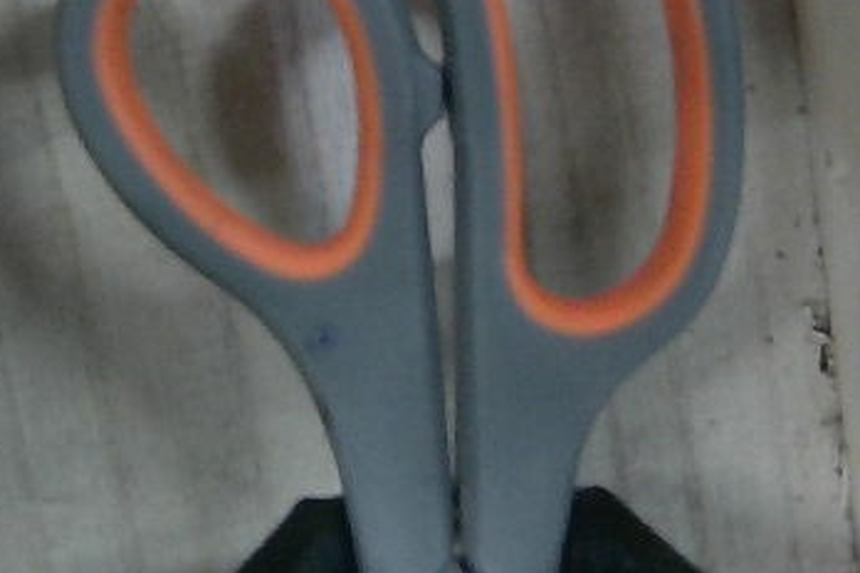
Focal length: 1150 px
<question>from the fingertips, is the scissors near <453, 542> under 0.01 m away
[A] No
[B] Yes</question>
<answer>[A] No</answer>
